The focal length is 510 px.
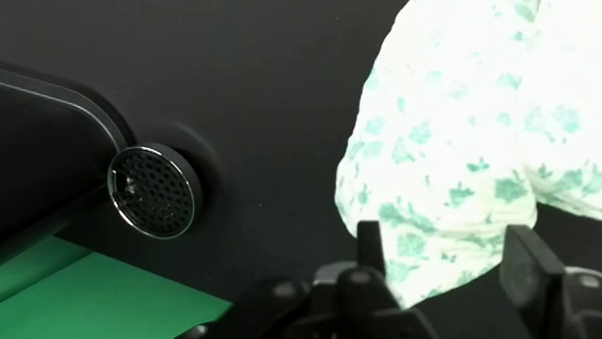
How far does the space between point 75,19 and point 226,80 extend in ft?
0.49

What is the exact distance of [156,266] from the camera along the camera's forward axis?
563mm

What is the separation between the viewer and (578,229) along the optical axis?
1.237 ft

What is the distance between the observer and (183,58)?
451 mm

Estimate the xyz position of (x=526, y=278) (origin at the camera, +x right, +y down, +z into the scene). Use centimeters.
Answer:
(6.5, 3.1, 13.9)

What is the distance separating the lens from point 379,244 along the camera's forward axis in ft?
0.48

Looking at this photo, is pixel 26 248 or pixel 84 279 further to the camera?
pixel 84 279

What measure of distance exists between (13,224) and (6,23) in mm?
211

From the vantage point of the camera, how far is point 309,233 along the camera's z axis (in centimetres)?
47.1

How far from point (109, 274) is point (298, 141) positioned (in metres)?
0.48

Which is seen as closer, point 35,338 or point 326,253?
point 326,253

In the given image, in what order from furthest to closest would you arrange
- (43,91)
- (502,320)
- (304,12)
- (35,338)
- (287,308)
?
(35,338) → (43,91) → (502,320) → (304,12) → (287,308)

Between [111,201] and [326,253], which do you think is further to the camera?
[111,201]

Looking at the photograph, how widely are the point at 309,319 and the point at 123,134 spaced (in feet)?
1.39

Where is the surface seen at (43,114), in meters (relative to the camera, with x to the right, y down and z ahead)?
(-0.226, -0.048, 0.481)

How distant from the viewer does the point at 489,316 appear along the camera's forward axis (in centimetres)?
43.4

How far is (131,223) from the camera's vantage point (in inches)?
19.80

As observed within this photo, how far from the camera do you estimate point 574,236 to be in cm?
38.0

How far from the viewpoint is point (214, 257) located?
20.73 inches

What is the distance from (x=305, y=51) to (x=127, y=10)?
0.16 m

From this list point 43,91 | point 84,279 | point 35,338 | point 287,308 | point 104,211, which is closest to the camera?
point 287,308

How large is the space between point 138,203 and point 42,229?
82mm

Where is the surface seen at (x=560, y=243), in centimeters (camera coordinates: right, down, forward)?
(20.8, 5.9, 38.7)
